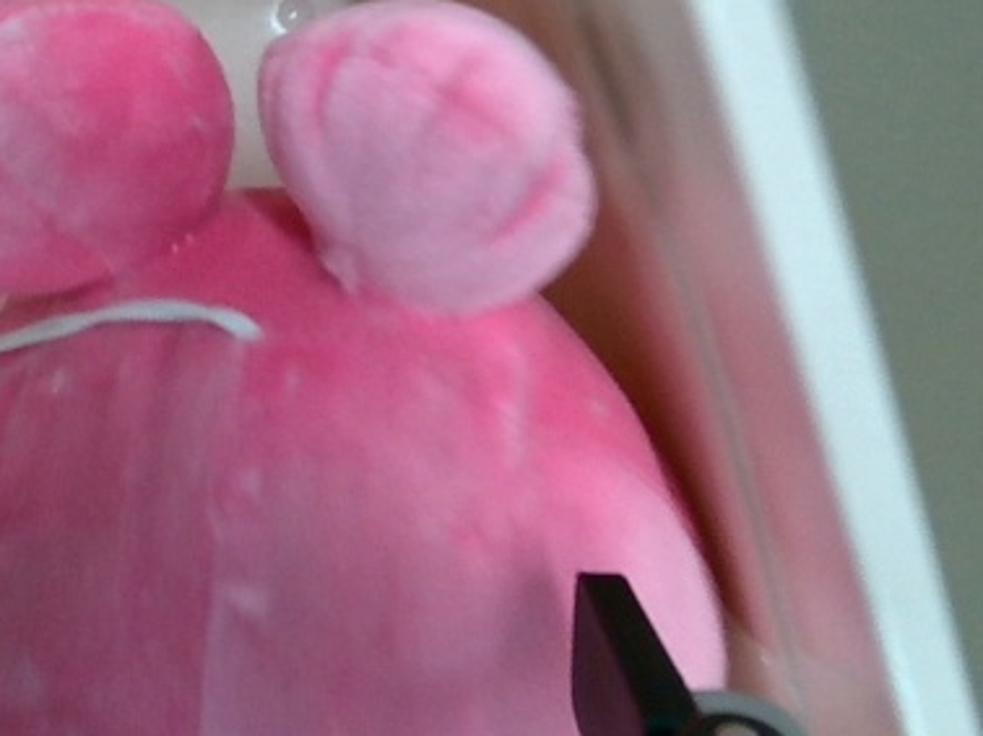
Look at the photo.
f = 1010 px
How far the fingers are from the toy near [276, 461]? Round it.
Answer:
2 centimetres
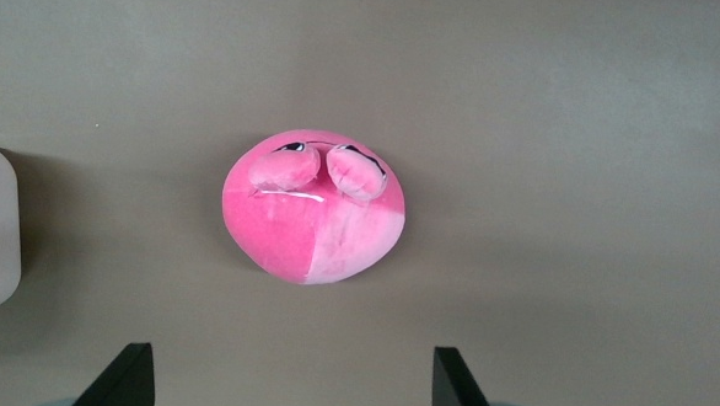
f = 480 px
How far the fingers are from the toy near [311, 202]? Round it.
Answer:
26 centimetres
